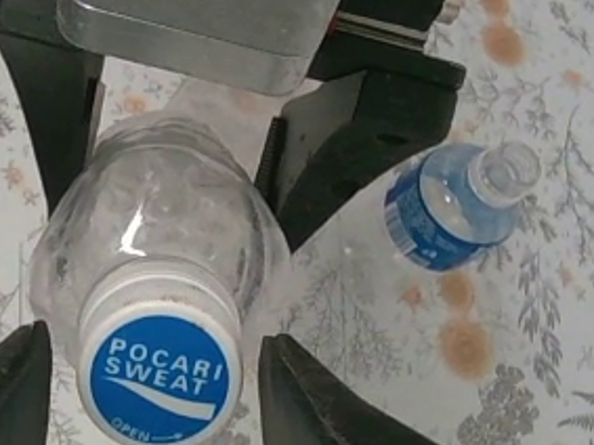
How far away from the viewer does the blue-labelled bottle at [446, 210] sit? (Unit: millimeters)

Approx. 467 mm

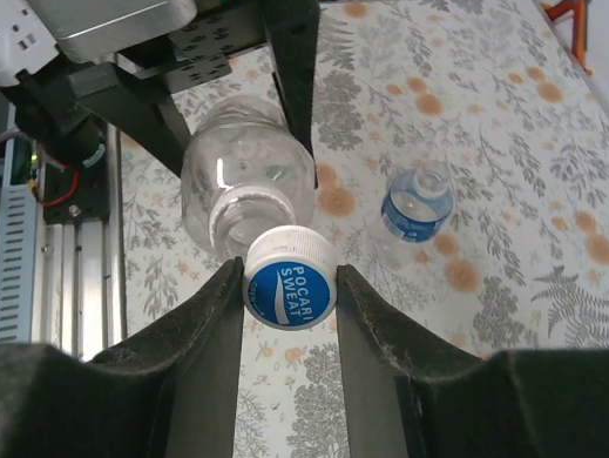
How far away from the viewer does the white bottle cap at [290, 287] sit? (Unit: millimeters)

Approx. 137 mm

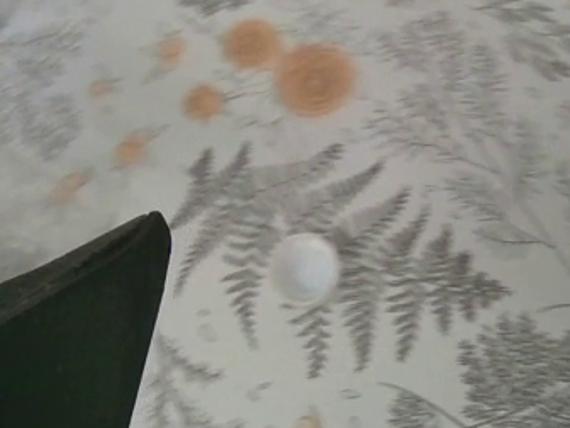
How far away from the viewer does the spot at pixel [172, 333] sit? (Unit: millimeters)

Approx. 308 mm

